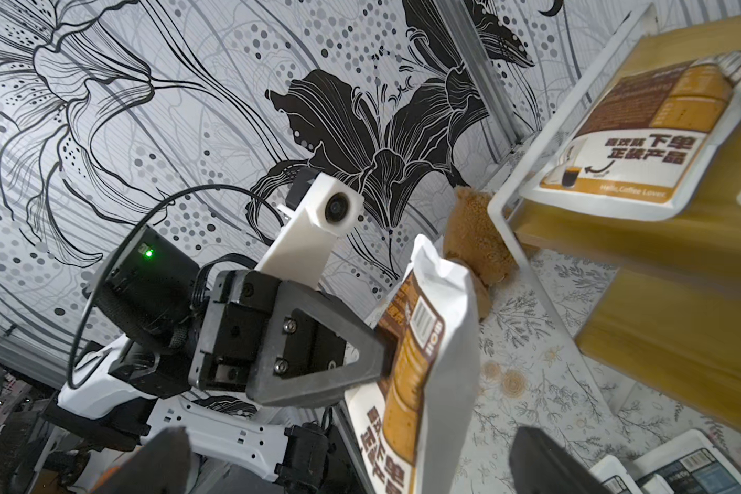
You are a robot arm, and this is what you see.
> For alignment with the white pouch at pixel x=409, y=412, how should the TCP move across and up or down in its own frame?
right 0.021m; down 0.022m
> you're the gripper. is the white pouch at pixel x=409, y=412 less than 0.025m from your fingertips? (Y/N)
N
